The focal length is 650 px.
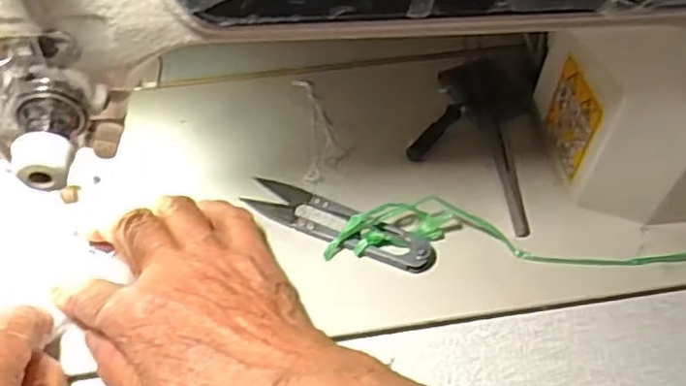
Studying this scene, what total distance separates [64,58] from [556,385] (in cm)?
23.5

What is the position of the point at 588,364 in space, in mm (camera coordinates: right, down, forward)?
(109, 76, 289)

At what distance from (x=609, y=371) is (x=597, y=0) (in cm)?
16.7

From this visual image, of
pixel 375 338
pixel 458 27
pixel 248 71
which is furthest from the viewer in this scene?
pixel 248 71

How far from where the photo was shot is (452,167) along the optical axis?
35.3 cm

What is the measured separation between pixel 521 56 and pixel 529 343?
0.18 m

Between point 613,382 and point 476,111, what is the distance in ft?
0.53

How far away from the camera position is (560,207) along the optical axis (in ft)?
1.10

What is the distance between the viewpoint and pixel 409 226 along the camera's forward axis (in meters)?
0.33

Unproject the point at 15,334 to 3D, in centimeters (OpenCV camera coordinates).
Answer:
(-11.7, 5.0, 23.2)

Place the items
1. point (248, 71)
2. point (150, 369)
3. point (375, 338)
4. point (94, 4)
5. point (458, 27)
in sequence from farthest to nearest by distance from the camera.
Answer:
point (248, 71) > point (375, 338) > point (150, 369) > point (458, 27) > point (94, 4)

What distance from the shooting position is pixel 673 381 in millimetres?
284

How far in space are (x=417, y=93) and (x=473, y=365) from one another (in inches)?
6.55

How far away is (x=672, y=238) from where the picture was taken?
1.068 ft

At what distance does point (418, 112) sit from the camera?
37.6 centimetres

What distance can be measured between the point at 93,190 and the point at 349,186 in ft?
0.43

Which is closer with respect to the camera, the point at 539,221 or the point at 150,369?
the point at 150,369

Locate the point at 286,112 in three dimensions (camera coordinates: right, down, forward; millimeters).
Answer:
(-33, -46, 375)

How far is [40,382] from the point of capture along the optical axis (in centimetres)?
25.4

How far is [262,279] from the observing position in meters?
0.28

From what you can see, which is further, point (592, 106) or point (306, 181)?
point (306, 181)

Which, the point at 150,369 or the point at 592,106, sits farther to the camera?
the point at 592,106

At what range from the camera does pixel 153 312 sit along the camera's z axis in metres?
0.24
